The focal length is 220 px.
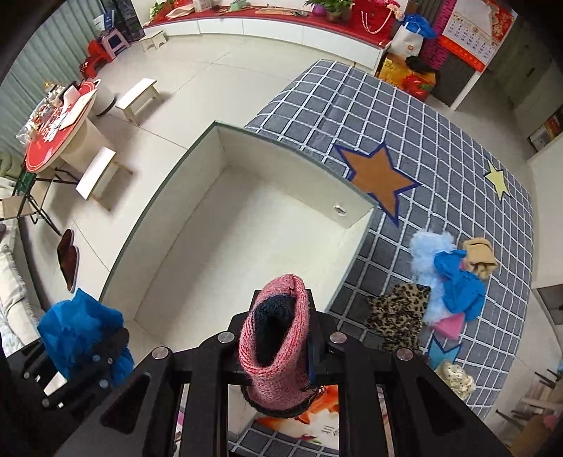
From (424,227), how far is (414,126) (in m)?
0.230

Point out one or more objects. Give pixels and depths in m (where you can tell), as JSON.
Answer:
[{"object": "grey checked cover", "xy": [440, 141], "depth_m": 0.341}, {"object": "leopard-print cloth", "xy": [398, 316], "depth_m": 0.234}, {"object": "cream scrunchie", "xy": [454, 380]}]

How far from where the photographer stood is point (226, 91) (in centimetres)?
106.6

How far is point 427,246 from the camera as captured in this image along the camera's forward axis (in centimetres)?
25.1

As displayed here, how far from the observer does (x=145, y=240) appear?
8.26 inches

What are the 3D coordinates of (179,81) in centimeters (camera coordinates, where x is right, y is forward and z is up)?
(-76.7, 112.7, 116.6)

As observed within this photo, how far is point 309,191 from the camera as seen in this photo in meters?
0.265

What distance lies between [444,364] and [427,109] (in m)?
0.531

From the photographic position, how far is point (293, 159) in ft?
0.729

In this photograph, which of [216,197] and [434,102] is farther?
[434,102]

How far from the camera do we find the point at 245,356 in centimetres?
6.7

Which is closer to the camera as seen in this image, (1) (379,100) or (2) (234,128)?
(2) (234,128)

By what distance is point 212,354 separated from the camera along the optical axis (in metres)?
0.065

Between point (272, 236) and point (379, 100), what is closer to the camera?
point (272, 236)

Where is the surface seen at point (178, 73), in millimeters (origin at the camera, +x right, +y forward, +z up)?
(-822, 1159, 1305)

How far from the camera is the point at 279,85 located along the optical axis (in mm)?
1073

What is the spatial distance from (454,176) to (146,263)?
547 mm

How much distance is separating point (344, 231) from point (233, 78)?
54.58 inches
